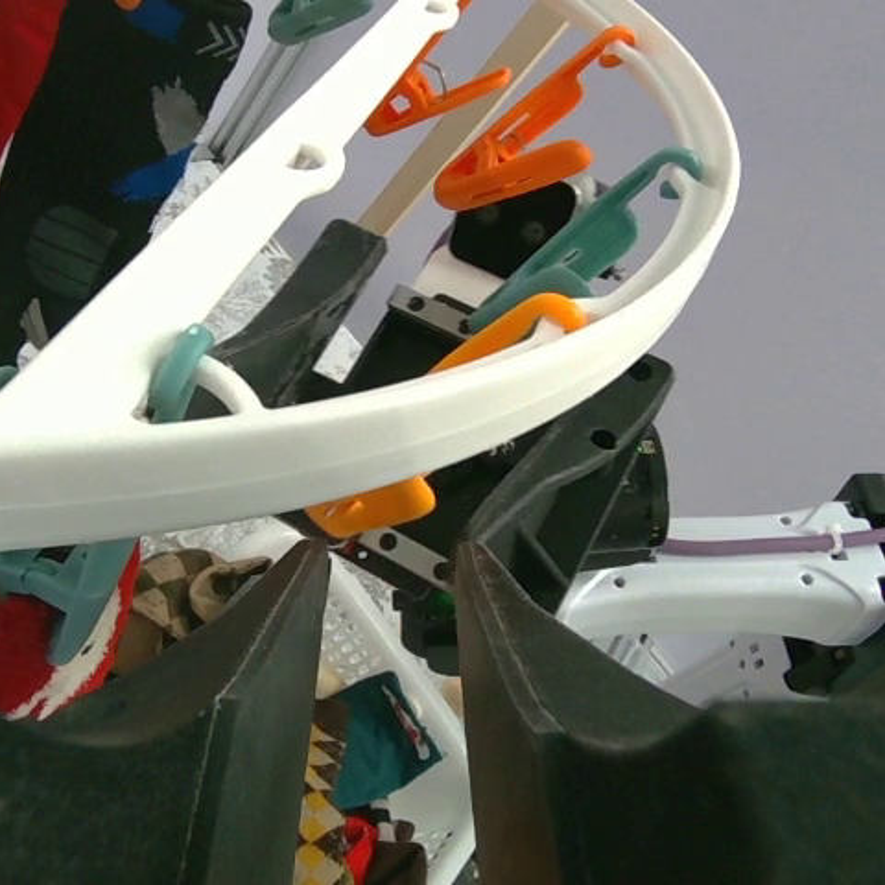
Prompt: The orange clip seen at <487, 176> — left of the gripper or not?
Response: No

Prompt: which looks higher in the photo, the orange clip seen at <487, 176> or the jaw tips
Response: The orange clip seen at <487, 176>

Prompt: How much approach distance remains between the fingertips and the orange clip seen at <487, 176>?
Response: Approximately 6.2 in

